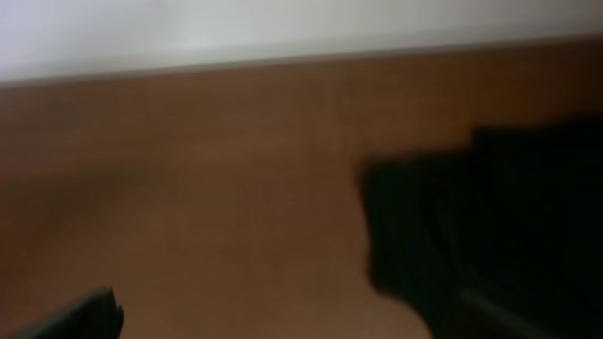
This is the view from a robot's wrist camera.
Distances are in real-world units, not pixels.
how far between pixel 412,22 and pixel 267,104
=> ~220 millimeters
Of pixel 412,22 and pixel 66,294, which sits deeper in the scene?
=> pixel 412,22
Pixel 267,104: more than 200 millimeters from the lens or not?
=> yes
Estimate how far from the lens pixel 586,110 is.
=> ~438 millimeters
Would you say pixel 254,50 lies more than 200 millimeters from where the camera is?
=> yes
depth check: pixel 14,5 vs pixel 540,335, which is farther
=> pixel 14,5
